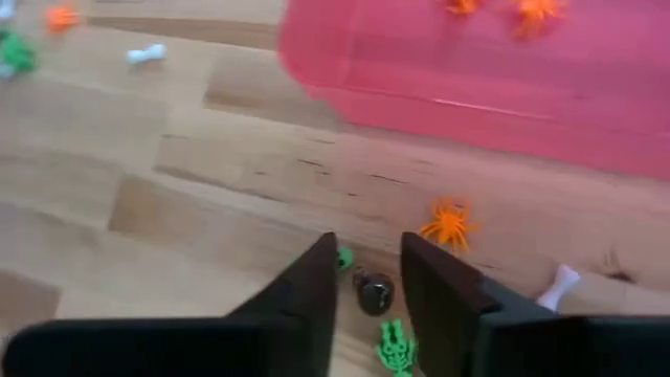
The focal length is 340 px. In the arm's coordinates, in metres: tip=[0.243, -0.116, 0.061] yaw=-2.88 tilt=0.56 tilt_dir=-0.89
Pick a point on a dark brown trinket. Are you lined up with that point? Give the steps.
Dark brown trinket: pixel (374, 293)
Where the gripper would land: (395, 242)
Error right in the image ≈ -0.010 m
Error up in the image ≈ -0.026 m
Image right, in the arm's axes = (cos(yaw), sin(yaw)) = (cos(-2.88), sin(-2.88)) = (-0.966, -0.259)
Image up, in the arm's axes = (-sin(yaw), cos(yaw)) = (0.259, -0.966)
Move = error right · image right + error up · image up = -0.010 · (-0.966, -0.259) + (-0.026) · (0.259, -0.966) = (0.003, 0.028) m
Target = tip + move = (0.243, -0.116) + (0.003, 0.028) = (0.246, -0.088) m
Length of the move = √(0.003² + 0.028²) = 0.028 m
Lined up (within 0.02 m)? 0.028 ≥ 0.02, so no
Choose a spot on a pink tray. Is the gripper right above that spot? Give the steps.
Pink tray: pixel (503, 84)
Where the gripper would land: (395, 242)
Error right in the image ≈ 0.058 m
Error up in the image ≈ 0.081 m
Image right, in the arm's axes = (cos(yaw), sin(yaw)) = (cos(-2.88), sin(-2.88)) = (-0.966, -0.259)
Image up, in the arm's axes = (-sin(yaw), cos(yaw)) = (0.259, -0.966)
Move = error right · image right + error up · image up = 0.058 · (-0.966, -0.259) + 0.081 · (0.259, -0.966) = (-0.035, -0.093) m
Target = tip + move = (0.243, -0.116) + (-0.035, -0.093) = (0.208, -0.209) m
Length of the move = √((-0.035)² + (-0.093)²) = 0.099 m
Lined up (within 0.02 m)? 0.099 ≥ 0.02, so no
